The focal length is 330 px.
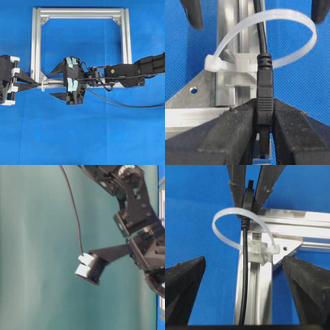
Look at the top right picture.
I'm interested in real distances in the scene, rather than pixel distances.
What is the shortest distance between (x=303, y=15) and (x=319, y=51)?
0.10 meters

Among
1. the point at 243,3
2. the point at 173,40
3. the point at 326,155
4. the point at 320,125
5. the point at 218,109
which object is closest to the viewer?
the point at 326,155

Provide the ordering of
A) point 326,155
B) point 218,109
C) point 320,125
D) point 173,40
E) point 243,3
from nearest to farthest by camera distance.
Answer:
1. point 326,155
2. point 320,125
3. point 218,109
4. point 243,3
5. point 173,40

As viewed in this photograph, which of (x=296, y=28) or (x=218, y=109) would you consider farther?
(x=296, y=28)

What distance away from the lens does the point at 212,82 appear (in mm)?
189

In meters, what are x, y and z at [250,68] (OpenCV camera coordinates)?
(0.001, -0.008, 0.182)

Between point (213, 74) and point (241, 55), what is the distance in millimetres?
20

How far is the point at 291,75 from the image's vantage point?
0.22 m

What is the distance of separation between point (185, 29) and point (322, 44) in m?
0.10

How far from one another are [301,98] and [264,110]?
7.7 cm

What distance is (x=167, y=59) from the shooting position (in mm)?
225

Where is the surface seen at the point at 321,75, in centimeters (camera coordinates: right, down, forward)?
(5.0, -0.5, 22.0)

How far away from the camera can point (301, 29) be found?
23.6 cm

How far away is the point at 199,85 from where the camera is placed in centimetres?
18.9

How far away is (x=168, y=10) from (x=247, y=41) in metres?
0.08

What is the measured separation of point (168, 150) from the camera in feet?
0.25

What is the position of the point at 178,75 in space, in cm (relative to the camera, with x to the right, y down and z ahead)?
(-4.5, -0.4, 21.9)

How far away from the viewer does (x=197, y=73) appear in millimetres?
220

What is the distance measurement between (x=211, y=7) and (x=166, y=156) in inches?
7.27

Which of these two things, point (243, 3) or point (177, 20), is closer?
point (243, 3)

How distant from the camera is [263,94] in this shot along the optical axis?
14.5 centimetres

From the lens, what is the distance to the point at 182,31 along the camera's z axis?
0.23 meters

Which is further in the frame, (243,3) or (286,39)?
(286,39)
